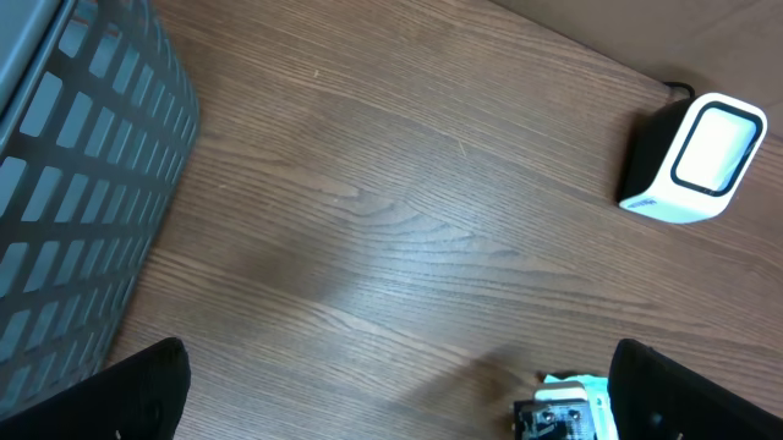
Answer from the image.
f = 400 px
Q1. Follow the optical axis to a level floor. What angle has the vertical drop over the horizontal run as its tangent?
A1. 81°

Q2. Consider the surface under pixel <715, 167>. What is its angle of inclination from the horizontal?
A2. 19°

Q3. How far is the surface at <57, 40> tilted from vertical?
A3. 17°

